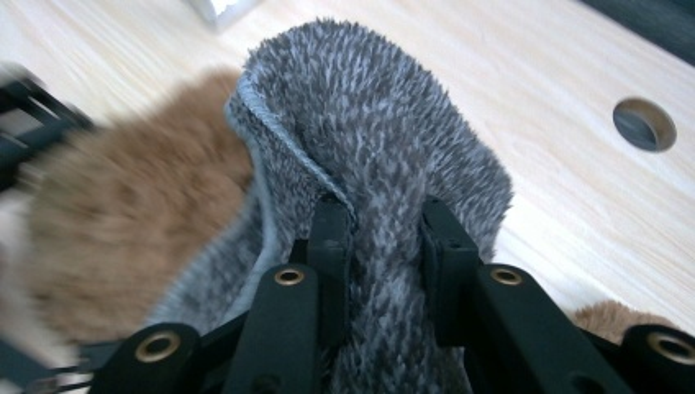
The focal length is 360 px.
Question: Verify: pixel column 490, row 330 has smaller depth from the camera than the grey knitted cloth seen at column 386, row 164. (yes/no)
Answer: yes

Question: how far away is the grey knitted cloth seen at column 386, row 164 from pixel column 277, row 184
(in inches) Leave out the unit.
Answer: 1.4

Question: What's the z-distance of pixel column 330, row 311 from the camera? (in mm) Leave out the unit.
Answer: 79

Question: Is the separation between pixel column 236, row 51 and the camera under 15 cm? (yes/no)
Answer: no

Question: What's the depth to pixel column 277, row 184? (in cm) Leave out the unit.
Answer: 11.2

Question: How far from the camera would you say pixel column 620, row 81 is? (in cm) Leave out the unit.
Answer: 29.2

